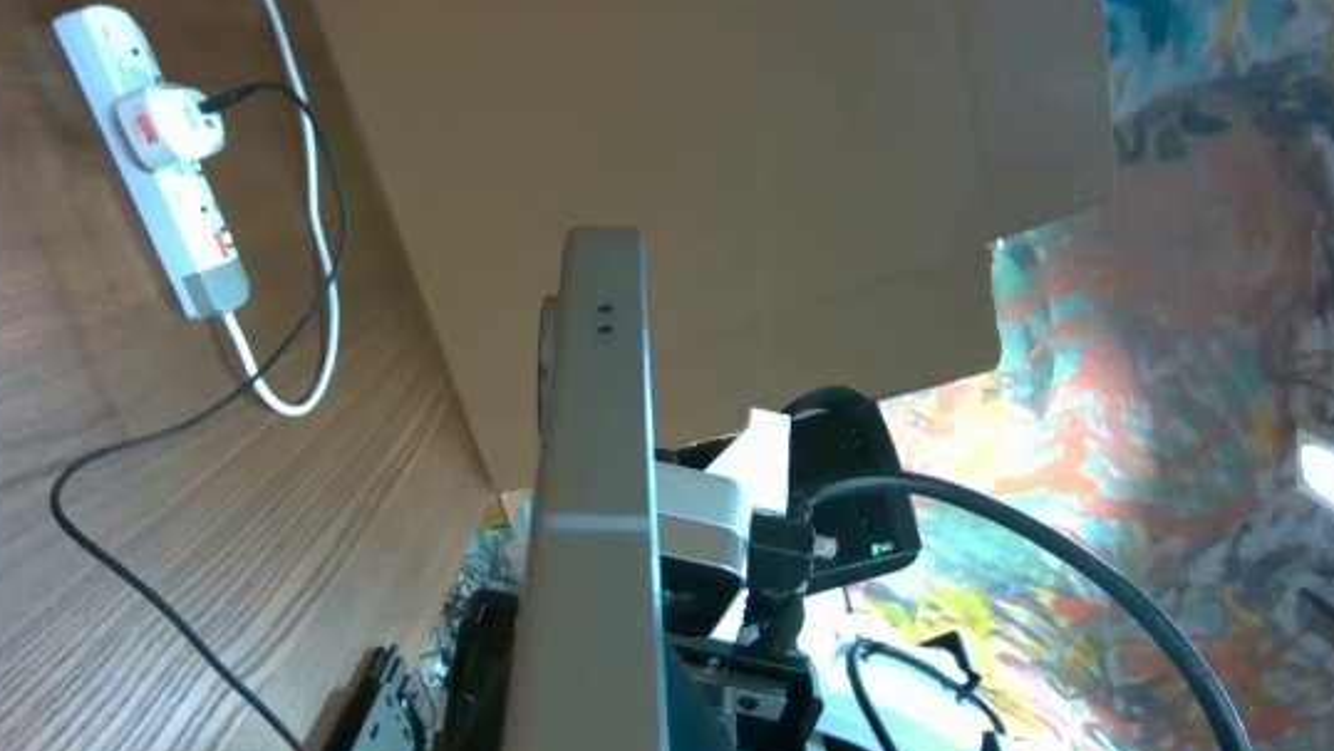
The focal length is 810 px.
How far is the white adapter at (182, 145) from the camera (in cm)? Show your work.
True size: about 6.9 cm
Edges: (122, 174), (221, 128)
Size in pixels = sqrt((221 - 122)^2 + (174 - 128)^2) = 109 px
Depth = focal length * true size / size in pixels = 810 * 6.9 / 109 = 51.3 cm
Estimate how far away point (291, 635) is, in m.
0.590
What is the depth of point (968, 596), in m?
2.823
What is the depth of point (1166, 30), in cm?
216.7
